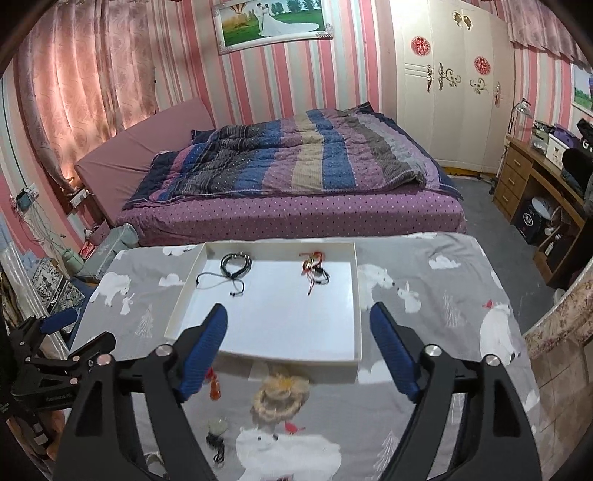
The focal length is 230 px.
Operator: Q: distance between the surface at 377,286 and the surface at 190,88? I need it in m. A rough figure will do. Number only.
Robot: 3.1
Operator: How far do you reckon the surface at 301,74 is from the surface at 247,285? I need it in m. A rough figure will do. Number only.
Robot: 2.6
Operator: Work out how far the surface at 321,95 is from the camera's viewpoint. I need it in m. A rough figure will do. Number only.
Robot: 2.3
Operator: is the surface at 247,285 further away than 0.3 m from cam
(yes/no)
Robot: Yes
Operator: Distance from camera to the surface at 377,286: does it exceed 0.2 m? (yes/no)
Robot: Yes
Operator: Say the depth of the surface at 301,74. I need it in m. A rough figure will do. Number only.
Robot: 2.1
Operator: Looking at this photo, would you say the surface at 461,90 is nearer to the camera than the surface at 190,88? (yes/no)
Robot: Yes
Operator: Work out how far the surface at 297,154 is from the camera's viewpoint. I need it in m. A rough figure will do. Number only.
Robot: 1.4
